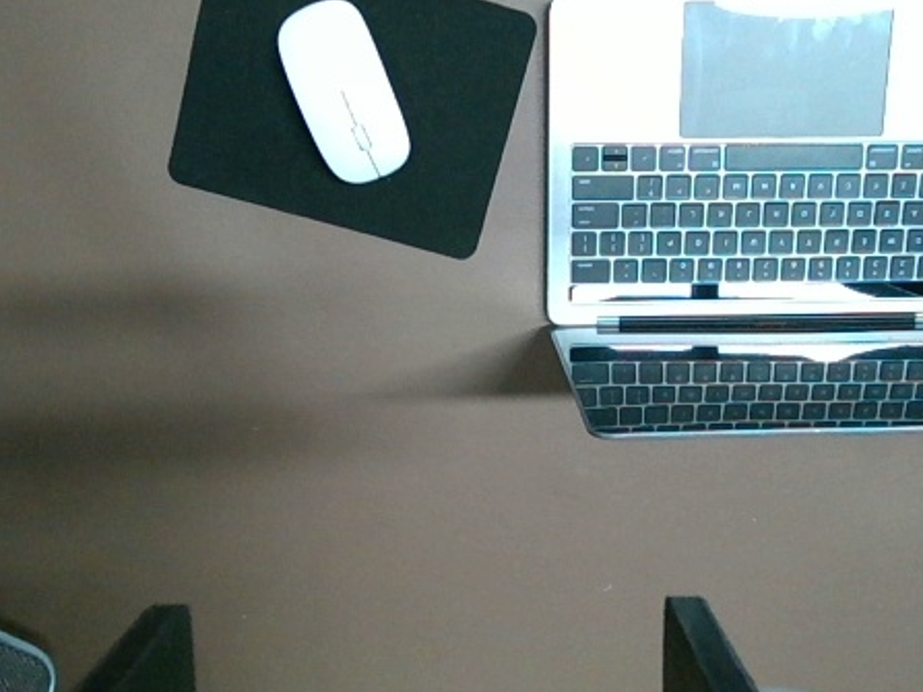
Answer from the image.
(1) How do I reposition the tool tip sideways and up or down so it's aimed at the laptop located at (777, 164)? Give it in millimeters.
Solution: right 201 mm, up 130 mm
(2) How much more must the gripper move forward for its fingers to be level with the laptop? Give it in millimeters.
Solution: 367 mm
